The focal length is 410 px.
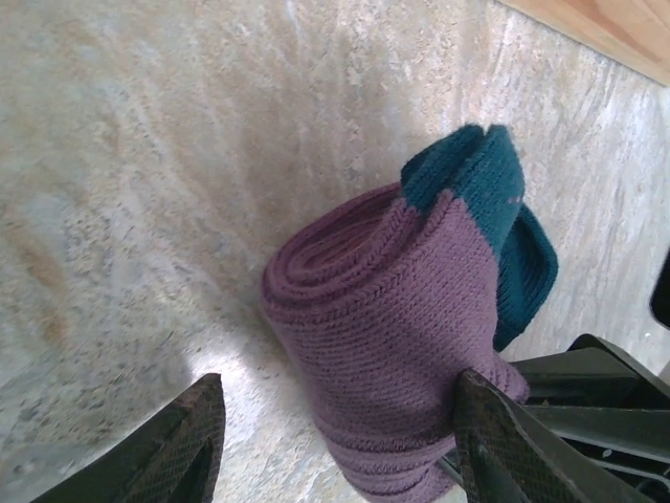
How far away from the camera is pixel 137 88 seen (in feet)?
0.282

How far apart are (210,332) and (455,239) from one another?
64 millimetres

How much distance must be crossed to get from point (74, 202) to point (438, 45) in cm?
12.2

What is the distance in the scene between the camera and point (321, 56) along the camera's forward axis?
0.369 feet

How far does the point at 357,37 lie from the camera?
119mm

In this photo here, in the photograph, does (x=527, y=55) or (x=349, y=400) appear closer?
(x=349, y=400)

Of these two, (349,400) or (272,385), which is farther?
(272,385)

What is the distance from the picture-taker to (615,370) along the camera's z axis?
14.2 cm

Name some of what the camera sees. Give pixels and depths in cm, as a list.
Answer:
- rolled purple sock (387, 314): 8.4 cm

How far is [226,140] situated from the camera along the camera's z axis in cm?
10.0

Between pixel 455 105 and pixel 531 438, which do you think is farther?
pixel 455 105

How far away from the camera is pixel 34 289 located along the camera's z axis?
0.263 ft

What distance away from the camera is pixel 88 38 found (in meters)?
0.079

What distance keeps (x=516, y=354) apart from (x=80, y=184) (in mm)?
208

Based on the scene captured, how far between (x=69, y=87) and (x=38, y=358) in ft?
0.178

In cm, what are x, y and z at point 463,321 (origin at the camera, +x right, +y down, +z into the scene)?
(2.8, 1.5, 9.0)

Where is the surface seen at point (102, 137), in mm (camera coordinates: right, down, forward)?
(-47, -24, 83)

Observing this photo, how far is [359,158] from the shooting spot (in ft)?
0.416
